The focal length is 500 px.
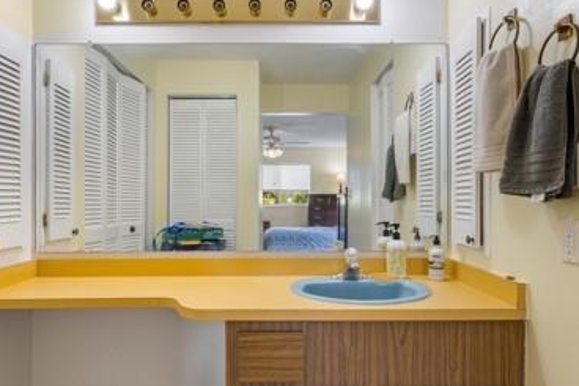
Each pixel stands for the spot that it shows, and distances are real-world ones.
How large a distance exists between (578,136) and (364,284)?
3.39 ft

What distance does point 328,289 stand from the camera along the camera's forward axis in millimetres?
2036

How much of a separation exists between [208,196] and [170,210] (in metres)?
0.18

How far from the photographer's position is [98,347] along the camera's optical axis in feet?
7.57

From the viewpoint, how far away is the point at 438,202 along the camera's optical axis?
221 cm

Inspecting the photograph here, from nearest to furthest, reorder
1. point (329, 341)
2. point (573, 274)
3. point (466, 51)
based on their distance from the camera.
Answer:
point (573, 274), point (329, 341), point (466, 51)

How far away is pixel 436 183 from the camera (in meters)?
2.21

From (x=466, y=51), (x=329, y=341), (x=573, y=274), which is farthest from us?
(x=466, y=51)

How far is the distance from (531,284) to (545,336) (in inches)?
6.3

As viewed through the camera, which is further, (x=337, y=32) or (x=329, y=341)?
(x=337, y=32)

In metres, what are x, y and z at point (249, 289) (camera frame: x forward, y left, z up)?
(1.94, 0.15, -0.37)

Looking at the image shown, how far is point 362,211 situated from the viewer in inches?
89.7

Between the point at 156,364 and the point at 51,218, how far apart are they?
32.1 inches

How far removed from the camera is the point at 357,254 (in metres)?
2.24

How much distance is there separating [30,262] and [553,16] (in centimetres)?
219

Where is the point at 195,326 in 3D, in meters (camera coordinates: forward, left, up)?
(2.31, 0.43, -0.62)

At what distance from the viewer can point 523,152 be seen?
140 centimetres

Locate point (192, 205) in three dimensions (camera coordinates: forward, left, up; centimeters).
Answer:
(232, 44, -6)

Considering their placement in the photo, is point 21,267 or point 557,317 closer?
point 557,317

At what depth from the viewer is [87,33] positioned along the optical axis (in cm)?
231

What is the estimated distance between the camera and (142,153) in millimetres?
2339

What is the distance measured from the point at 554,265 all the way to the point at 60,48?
7.08 feet

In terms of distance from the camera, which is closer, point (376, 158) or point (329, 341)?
point (329, 341)
